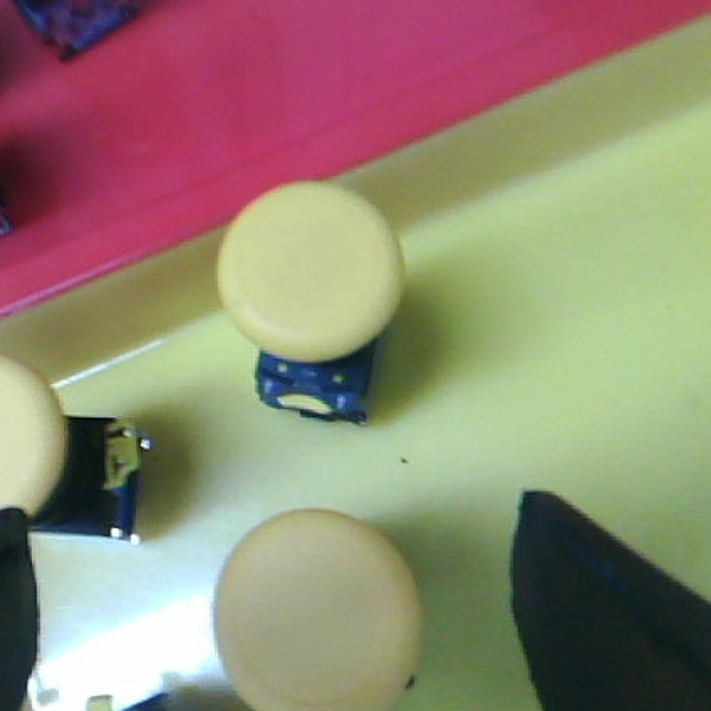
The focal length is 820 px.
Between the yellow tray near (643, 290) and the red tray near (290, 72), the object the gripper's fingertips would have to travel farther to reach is the red tray.
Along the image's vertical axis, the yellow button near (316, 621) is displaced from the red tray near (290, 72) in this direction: down.
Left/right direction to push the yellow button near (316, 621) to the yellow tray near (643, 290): right.
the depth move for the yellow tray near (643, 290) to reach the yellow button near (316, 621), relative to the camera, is closer
